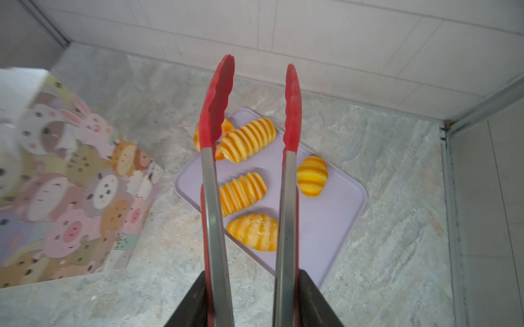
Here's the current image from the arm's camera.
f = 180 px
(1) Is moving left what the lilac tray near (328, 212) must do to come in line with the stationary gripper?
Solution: yes
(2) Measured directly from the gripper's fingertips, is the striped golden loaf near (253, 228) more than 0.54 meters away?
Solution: no
